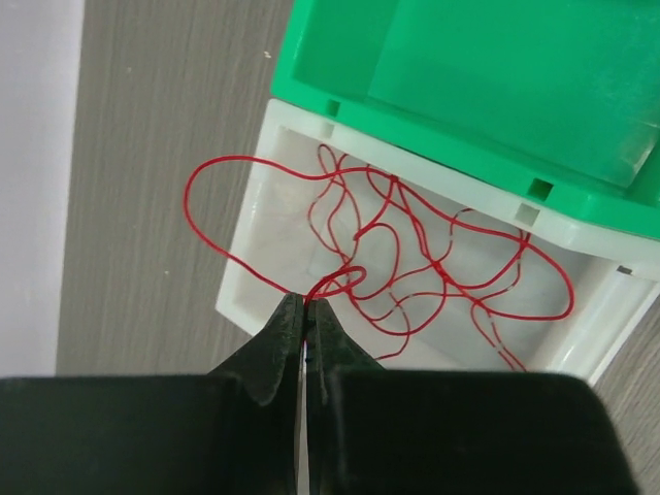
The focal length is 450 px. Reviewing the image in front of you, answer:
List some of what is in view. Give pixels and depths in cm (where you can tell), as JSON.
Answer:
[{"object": "red cable", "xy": [409, 248]}, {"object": "white bin", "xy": [409, 165], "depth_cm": 18.0}]

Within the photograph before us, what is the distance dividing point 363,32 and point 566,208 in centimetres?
13.9

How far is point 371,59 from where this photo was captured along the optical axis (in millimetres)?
249

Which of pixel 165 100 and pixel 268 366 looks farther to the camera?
pixel 165 100

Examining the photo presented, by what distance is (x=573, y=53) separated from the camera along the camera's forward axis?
0.211 m

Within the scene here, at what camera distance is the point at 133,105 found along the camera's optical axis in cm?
37.0

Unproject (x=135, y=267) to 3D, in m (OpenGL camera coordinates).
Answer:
(-0.182, -0.019, -0.407)

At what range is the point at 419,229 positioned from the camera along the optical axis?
26.0 cm

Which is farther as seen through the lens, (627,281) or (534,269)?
(534,269)

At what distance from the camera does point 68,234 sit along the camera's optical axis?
45.5cm

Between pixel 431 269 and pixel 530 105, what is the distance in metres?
0.099

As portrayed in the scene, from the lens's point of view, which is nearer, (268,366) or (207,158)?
(268,366)

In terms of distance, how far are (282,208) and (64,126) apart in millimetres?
313

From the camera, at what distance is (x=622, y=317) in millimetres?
189

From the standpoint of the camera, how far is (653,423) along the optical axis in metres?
0.222

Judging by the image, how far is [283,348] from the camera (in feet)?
0.317

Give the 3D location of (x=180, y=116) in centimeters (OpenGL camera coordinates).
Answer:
(-11.7, 10.3, -34.5)

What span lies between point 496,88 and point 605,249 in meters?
0.105
